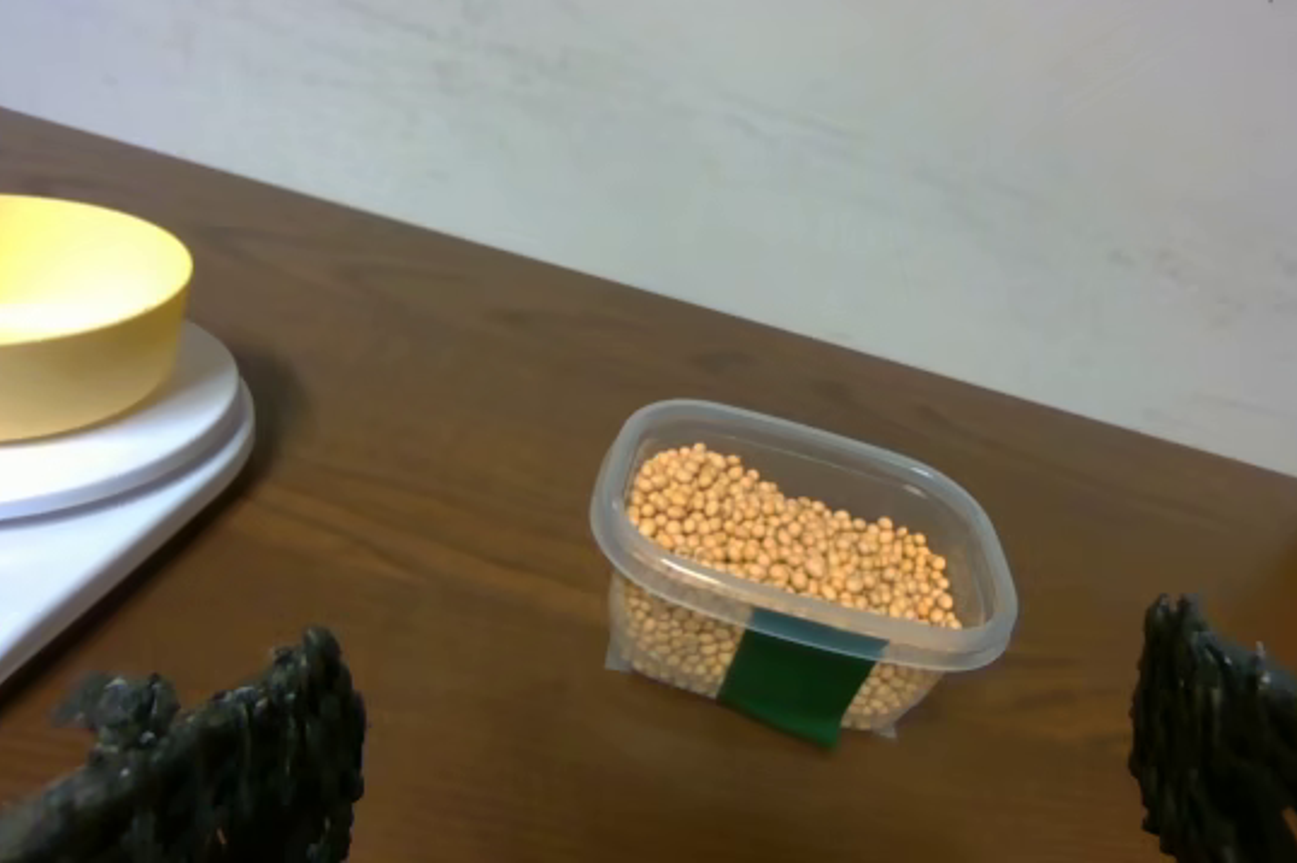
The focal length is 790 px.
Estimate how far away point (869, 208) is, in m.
0.581
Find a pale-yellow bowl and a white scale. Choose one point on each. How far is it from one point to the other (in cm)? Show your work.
Pale-yellow bowl: at (78, 271), depth: about 31.5 cm
White scale: at (85, 497), depth: about 26.3 cm
Difference in the image plane: about 9.9 cm
Depth difference = 31.5 - 26.3 = 5.2 cm
Distance = sqrt(difference in the image plane^2 + depth difference^2) = sqrt(9.9^2 + 5.2^2) = 11.2 cm
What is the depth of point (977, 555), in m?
0.316
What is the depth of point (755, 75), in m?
0.539
